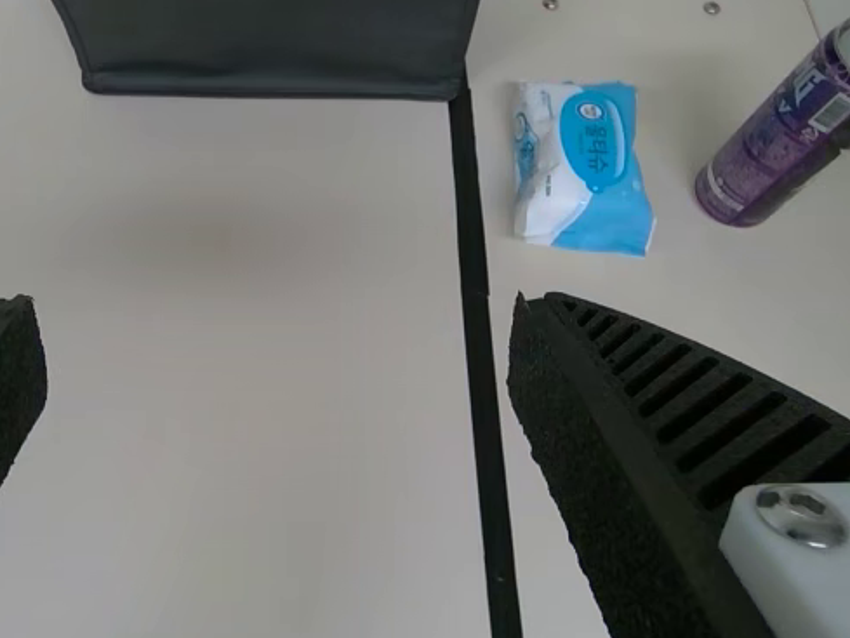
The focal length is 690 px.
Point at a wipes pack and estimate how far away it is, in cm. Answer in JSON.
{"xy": [581, 167], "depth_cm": 45.3}
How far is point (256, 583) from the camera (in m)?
0.394
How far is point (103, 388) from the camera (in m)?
0.442
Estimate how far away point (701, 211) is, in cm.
50.5
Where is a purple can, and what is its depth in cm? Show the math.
Position in the image: (786, 141)
Edges: (772, 94), (838, 155)
Size in the image = √((838 - 772)² + (155 - 94)²) = 90 px
Actual size ≈ 5.3 cm
Distance from the camera = focal length · actual size / size in the image = 690 · 5.3 / 90 = 40.6 cm
